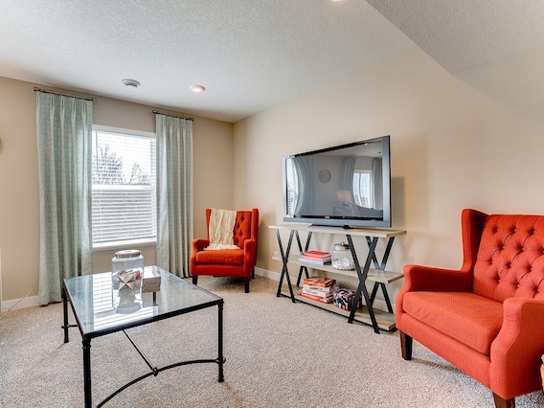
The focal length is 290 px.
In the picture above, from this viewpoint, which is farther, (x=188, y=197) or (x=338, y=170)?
(x=188, y=197)

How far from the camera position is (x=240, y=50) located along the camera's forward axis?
2.51 meters

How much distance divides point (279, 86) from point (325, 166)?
1124 millimetres

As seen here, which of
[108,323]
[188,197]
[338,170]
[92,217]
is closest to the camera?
[108,323]

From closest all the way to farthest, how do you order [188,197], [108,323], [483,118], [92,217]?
1. [108,323]
2. [483,118]
3. [92,217]
4. [188,197]

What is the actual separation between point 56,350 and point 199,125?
3.28 m

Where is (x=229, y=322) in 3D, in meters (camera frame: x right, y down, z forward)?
(-0.39, 1.06, 2.56)

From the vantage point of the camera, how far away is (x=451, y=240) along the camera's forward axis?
7.84ft

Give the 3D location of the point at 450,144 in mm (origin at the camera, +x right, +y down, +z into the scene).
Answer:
(1446, -487, 2396)

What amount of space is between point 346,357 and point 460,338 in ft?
2.43

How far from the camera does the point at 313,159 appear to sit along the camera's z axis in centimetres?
312

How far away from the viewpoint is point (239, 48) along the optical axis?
2.48 m

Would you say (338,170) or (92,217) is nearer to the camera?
(338,170)

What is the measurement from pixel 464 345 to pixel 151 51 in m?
3.09

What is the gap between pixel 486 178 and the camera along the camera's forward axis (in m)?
2.23

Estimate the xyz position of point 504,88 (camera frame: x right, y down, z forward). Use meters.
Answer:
(1.67, -0.83, 2.14)

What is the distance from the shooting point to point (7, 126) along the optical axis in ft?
9.50

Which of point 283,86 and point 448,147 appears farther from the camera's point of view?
point 283,86

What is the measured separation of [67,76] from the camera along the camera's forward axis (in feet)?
9.54

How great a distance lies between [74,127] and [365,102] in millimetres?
3236

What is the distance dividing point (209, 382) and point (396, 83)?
284 cm

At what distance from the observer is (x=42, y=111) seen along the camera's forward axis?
304 cm

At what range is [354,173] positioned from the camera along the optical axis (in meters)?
2.72
